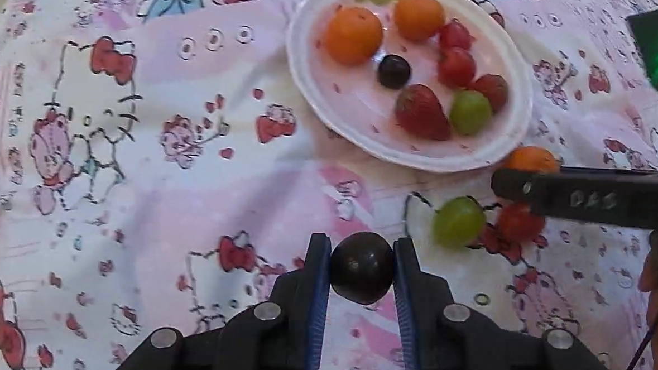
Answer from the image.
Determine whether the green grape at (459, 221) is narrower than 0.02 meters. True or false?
false
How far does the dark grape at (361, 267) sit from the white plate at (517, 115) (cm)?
20.1
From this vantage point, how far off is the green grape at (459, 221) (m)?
0.198
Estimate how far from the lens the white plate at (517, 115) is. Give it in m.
0.249
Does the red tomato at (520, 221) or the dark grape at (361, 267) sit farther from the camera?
red tomato
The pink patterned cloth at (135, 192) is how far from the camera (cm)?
17.1
